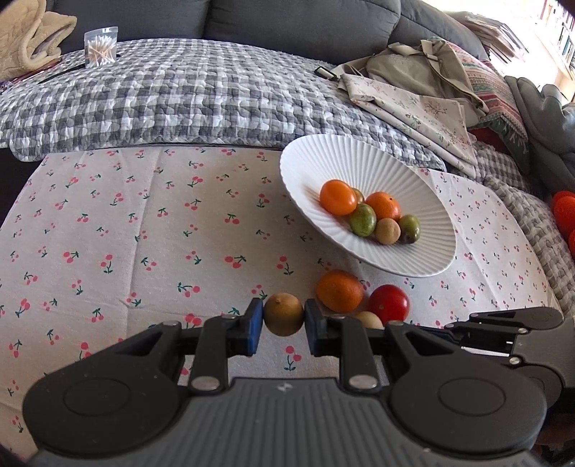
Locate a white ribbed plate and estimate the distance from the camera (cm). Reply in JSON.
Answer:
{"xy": [395, 180], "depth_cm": 32.8}

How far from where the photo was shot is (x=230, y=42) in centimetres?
59.8

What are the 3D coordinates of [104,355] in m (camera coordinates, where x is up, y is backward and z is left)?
(-0.034, -0.062, 0.054)

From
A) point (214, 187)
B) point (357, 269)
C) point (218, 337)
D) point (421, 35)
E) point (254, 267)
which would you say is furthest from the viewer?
point (421, 35)

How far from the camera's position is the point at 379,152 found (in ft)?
1.113

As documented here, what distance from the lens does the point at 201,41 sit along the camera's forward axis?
55.1 centimetres

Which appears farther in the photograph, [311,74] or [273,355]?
[311,74]

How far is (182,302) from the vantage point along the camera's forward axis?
0.628 ft

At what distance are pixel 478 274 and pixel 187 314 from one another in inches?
13.94

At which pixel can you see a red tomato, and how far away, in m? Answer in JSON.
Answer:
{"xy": [389, 304], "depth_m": 0.201}

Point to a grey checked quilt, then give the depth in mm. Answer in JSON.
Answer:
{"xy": [180, 97], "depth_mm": 301}

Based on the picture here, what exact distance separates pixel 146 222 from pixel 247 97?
22.1cm

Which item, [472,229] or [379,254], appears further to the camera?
[472,229]

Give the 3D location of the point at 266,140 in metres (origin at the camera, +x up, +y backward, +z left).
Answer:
(0.133, -0.334, 0.024)

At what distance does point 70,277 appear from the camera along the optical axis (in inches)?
6.76

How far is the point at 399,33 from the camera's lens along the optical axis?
2.153ft

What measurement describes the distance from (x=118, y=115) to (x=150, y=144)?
66 mm

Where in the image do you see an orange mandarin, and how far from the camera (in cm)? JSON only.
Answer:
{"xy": [340, 291], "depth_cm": 19.6}

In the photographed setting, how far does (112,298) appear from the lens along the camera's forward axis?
175 millimetres

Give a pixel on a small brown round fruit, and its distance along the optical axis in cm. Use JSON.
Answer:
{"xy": [283, 313], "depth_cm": 13.6}

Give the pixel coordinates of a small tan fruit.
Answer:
(369,319)

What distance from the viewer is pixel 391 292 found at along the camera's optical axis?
207 millimetres

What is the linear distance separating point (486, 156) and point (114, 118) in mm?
740
